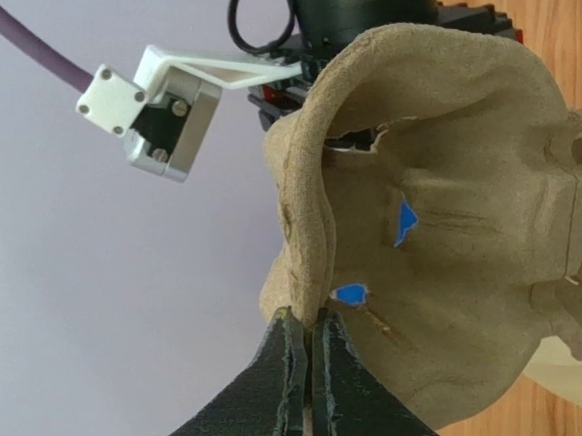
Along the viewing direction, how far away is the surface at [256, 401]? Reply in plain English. The estimated depth of the surface at [256, 401] from the camera is 8.9 cm.
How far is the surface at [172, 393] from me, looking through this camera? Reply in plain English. The camera sees the surface at [172, 393] at a depth of 73.2 cm.
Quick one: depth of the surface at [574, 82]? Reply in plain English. The surface at [574, 82] is at a depth of 66.6 cm.
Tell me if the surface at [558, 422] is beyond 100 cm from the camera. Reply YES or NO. NO
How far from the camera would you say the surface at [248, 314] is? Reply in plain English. The estimated depth of the surface at [248, 314] from the camera is 80.3 cm.
